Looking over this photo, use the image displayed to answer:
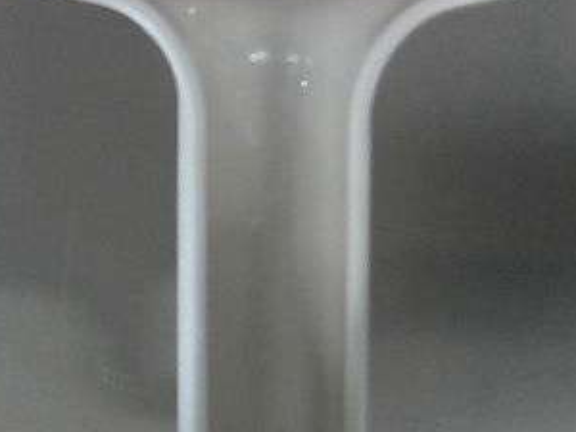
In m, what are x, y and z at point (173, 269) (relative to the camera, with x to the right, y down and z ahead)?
(-0.029, 0.013, 0.223)

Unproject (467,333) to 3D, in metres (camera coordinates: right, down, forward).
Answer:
(0.046, 0.030, 0.233)

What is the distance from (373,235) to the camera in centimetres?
22.5

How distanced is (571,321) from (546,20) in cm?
7.5

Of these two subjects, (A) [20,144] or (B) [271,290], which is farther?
(A) [20,144]

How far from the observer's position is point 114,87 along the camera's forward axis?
0.697 feet

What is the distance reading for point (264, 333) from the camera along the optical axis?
0.157 m

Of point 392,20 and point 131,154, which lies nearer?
point 392,20

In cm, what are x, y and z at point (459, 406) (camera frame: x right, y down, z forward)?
(4.5, 5.0, 23.8)

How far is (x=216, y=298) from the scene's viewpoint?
15.5 cm

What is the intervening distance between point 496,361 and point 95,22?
0.430 feet

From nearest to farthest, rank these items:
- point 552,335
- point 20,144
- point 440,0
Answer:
point 440,0, point 20,144, point 552,335

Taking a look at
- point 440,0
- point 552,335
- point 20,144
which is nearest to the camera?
point 440,0

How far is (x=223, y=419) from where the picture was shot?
6.02 inches

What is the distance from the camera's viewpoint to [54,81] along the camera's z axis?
0.692 ft

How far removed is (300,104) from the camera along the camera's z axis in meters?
0.160

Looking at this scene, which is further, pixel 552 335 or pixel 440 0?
pixel 552 335

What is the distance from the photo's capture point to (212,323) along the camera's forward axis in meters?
0.153

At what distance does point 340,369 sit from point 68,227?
9.7 cm

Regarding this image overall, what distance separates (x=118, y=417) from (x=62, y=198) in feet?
0.197

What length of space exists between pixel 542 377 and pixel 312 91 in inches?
4.66

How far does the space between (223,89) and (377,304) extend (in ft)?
0.297

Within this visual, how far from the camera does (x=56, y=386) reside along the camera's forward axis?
0.227m
